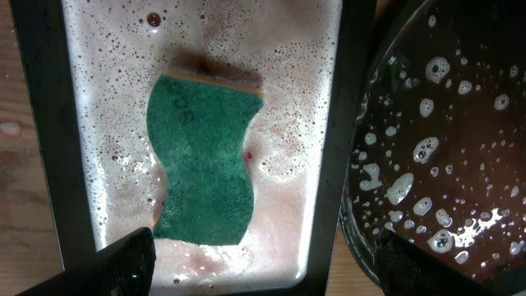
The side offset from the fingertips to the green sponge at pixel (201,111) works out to 3.9 centimetres to the left.
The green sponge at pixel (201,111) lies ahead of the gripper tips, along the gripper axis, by 8.9 centimetres.
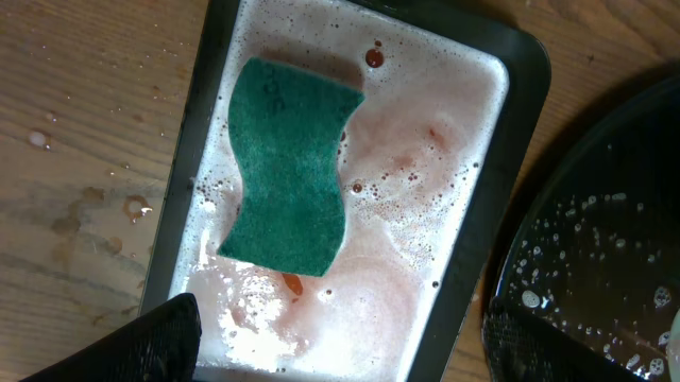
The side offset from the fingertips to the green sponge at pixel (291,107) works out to 2.9 centimetres to the left.
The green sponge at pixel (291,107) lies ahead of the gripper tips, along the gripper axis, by 13.1 centimetres.
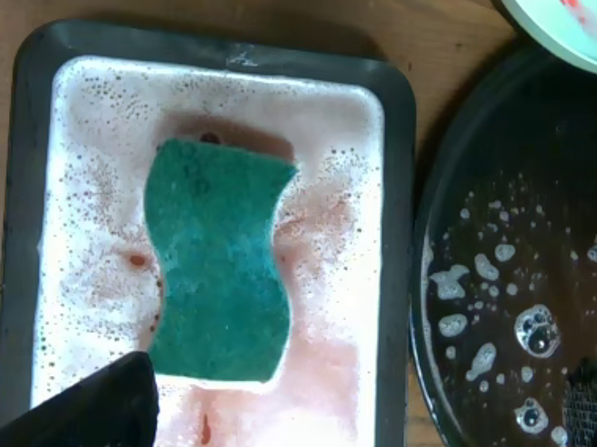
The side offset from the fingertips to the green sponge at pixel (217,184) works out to 7.0 centimetres to the left.
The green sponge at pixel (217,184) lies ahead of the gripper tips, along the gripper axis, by 15.7 centimetres.
